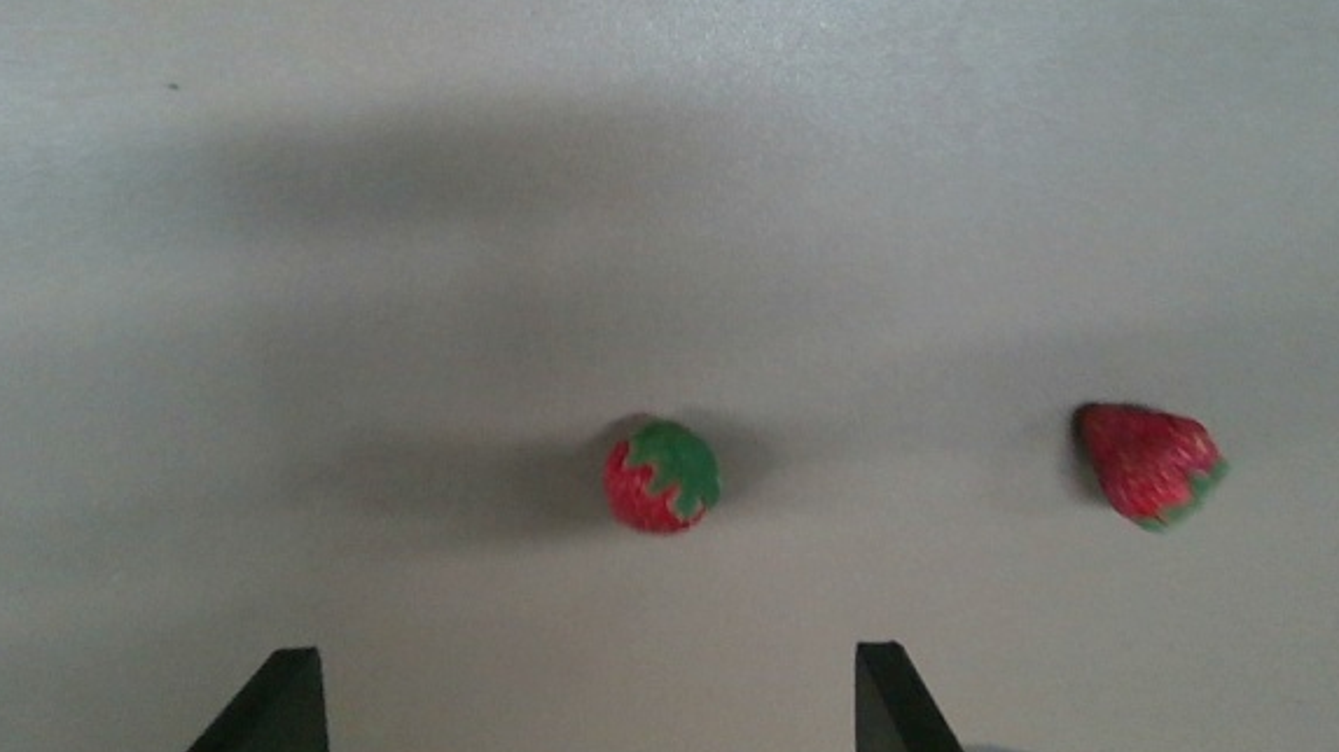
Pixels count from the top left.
what depth is the small red strawberry at (1155, 458) at About 9.6 inches
Measure the width of the small red strawberry at (1155, 458) from the image. About 1.2 inches
